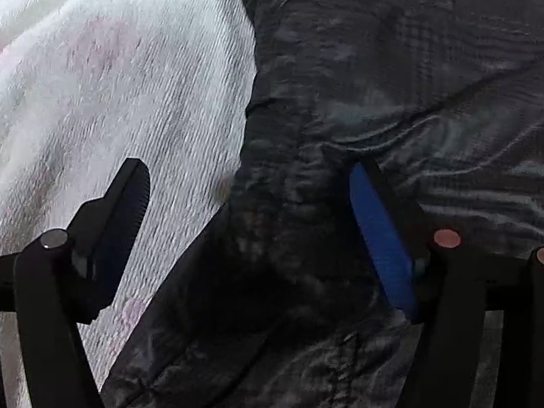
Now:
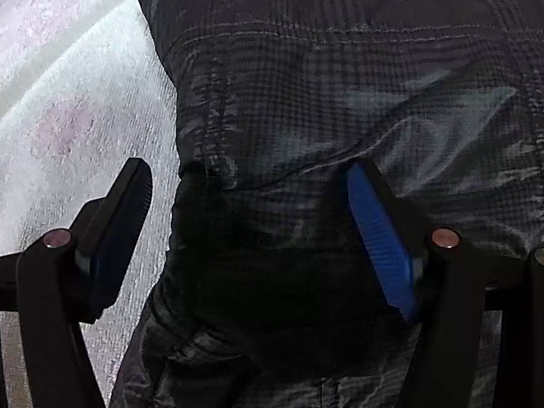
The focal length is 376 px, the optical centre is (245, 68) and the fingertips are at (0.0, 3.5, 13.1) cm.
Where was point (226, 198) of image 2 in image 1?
[308, 146]
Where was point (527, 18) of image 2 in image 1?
out of view
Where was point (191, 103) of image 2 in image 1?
[284, 37]
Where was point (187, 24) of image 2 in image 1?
out of view
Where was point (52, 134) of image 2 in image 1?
[93, 47]
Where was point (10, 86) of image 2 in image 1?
out of view
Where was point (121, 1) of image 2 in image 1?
out of view
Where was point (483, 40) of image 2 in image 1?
out of view
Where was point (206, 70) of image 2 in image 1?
[304, 8]
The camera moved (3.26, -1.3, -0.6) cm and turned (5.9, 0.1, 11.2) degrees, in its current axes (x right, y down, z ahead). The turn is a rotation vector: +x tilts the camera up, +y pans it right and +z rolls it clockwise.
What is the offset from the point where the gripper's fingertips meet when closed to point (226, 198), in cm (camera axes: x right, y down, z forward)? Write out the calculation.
Match in image 1: (308, 146)
Lens distortion: small
Without the rotation = (308, 146) rotated by (-5.9, -0.1, -11.2) degrees = (327, 173)
Parallax in x = 327 − 226 = 101 px
Pixels from centre = 327 − 245 = 82 px
Depth = (focal length × move right − pixels from centre × move ahead) ÷ parallax = (376 × 3.26 − 82 × (-0.6)) ÷ 101 = (1225.76 − (-49.2)) ÷ 101 = 1274.96 ÷ 101 = 12.6 cm
Right of the camera ≈ -0.7 cm
Down from the camera ≈ 4.6 cm
Offset = (right, down, depth) − fingertips = (-0.7, 4.6, 12.6) − (0.0, 3.5, 13.1) = (-0.7, 1.1, -0.5) cm
If I closed now, would that point be between the fingertips? yes
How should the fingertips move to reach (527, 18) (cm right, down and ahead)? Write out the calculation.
Match in image 1: out of view, so can't triangulate
Estimated depth ≈ 15.1 cm
Right of the camera ≈ 14.4 cm
Down from the camera ≈ -2.6 cm
Offset = (right, down, depth) − fingertips = (14.4, -2.6, 15.1) − (0.0, 3.5, 13.1) = (14.4, -6.1, 2.0) cm
If I closed now, would that point be between the fingertips? no
